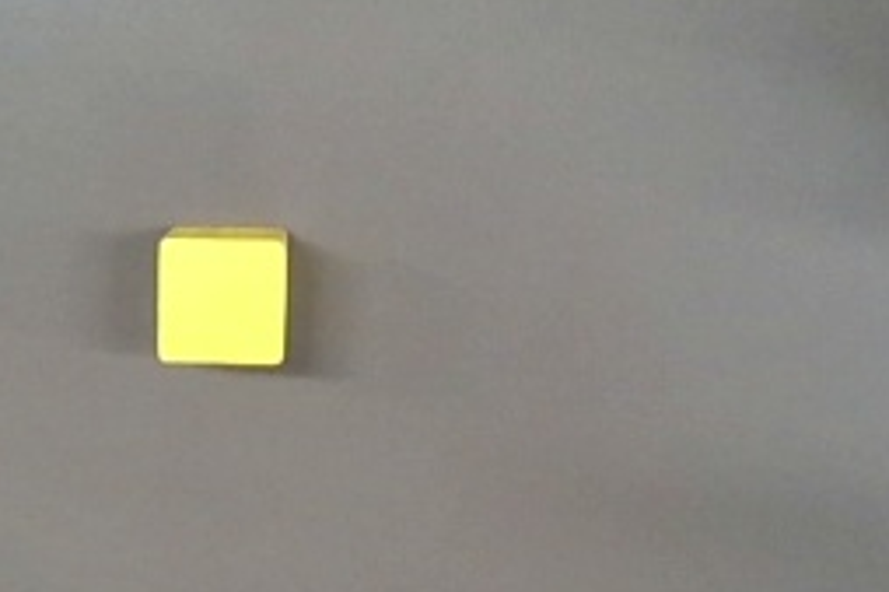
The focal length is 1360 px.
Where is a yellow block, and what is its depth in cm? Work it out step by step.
Position in the image: (218, 296)
Endpoints: (222, 229), (222, 366)
Span in the image = 366 - 229 = 137 px
Real span ≈ 5.3 cm
Distance from the camera = focal length * real span / span in the image = 1360 * 5.3 / 137 = 52.6 cm
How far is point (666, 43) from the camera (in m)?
0.554
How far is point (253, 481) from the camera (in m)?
0.599
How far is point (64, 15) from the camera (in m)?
0.558
